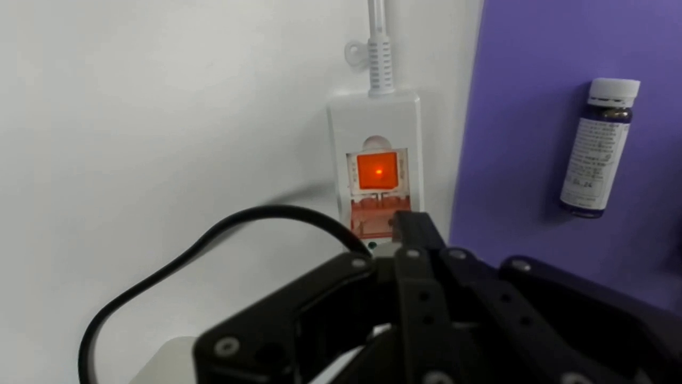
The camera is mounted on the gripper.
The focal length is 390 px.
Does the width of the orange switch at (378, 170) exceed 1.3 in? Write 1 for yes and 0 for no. 0
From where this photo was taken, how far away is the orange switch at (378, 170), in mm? 213 mm
